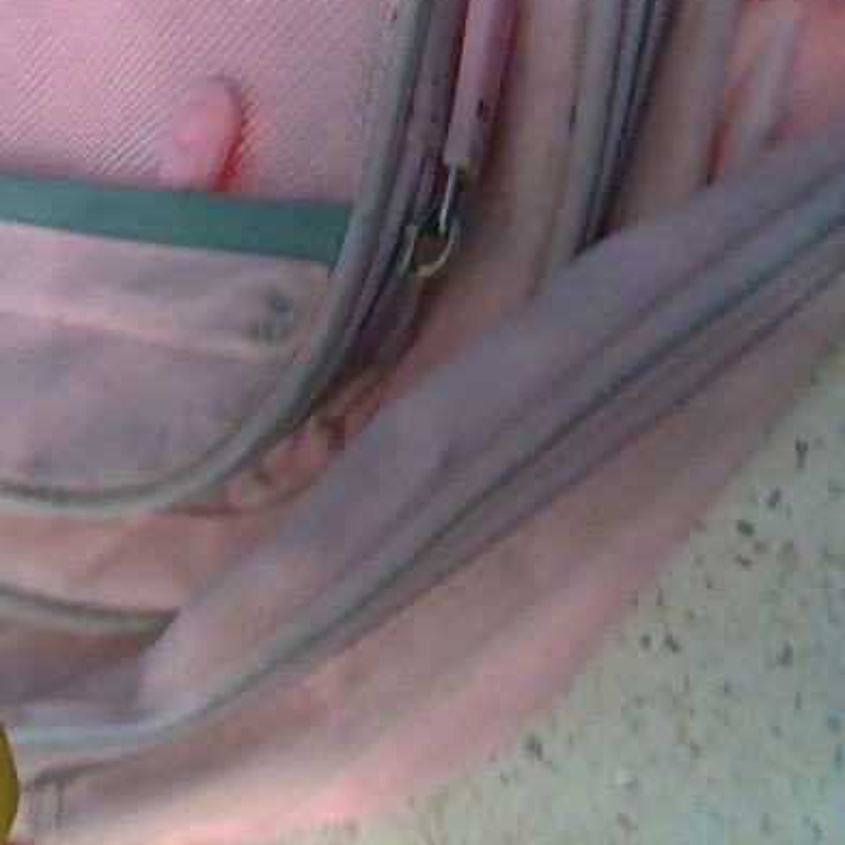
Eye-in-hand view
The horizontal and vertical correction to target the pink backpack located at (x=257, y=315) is 2.6 centimeters left and 3.3 centimeters up.
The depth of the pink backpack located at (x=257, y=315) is 12.8 centimeters.
